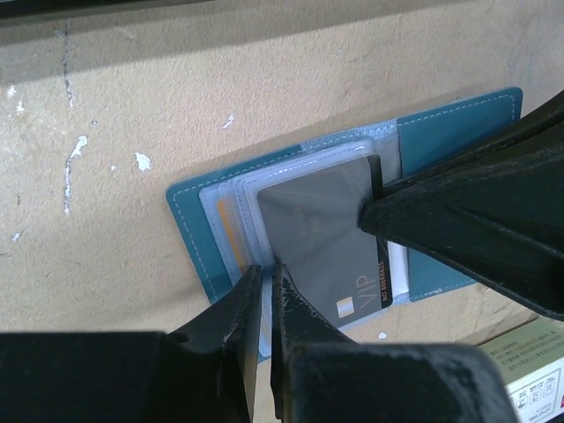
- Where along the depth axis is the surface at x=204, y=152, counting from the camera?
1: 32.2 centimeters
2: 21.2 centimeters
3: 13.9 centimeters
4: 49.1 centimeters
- 3
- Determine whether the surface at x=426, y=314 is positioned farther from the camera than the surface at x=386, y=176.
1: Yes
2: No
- 1
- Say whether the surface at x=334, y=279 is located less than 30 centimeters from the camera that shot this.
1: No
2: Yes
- 2
